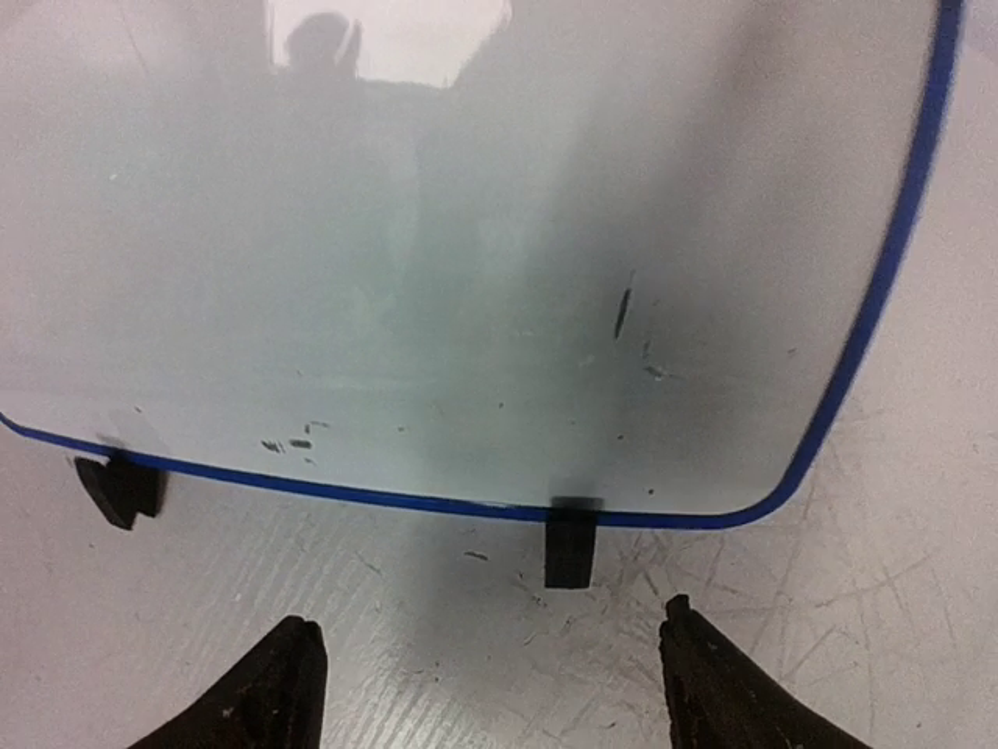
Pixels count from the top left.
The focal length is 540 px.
1. Which half of the picture (left or right) would you mask so that the blue strip near (916, 164) stays visible?
Left.
2. After mirroring the image left-to-right, is the blue strip near (916, 164) on the left or right side?
Left.
